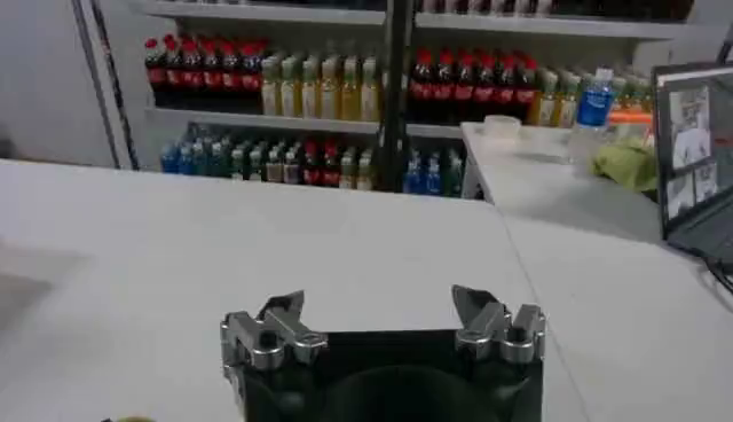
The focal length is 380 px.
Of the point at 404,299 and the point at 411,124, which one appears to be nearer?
the point at 404,299

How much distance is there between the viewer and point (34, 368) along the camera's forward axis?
0.32m

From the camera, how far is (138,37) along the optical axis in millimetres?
1885

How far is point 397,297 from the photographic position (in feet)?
1.40

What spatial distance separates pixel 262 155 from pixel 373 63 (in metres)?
0.55

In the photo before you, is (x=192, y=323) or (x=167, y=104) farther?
(x=167, y=104)

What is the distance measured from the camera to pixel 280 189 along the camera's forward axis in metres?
0.67

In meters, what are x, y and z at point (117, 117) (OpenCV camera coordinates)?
(-1.396, -0.553, 2.067)

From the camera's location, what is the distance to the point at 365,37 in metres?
1.54

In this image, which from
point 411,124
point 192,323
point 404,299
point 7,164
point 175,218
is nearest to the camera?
point 192,323

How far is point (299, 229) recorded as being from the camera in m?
0.55

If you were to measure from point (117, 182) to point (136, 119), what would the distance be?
1700mm

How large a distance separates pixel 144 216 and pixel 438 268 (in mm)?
434

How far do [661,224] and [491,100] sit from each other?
2.810 feet

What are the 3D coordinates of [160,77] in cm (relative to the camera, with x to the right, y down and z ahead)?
(-76.4, -51.1, 136.7)

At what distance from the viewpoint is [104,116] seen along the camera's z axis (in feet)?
6.79

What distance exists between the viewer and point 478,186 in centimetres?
122.6

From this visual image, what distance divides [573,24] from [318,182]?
1010mm

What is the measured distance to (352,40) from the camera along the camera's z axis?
5.079ft

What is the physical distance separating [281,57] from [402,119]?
53.4 cm

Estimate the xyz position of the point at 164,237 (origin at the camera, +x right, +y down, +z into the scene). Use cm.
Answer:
(-28.1, 2.6, 51.2)

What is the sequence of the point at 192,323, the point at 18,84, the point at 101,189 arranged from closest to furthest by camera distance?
the point at 192,323, the point at 101,189, the point at 18,84

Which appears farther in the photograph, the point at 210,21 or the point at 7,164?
the point at 210,21
